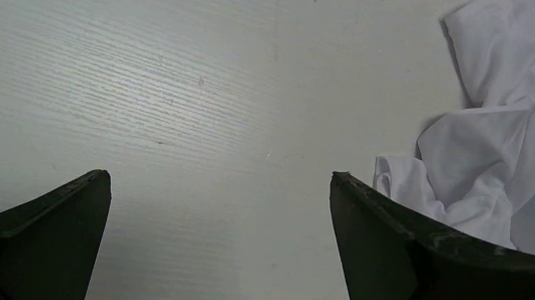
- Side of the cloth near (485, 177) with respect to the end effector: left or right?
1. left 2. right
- 2. right
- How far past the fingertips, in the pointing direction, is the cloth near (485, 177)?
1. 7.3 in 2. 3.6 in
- 2. 3.6 in
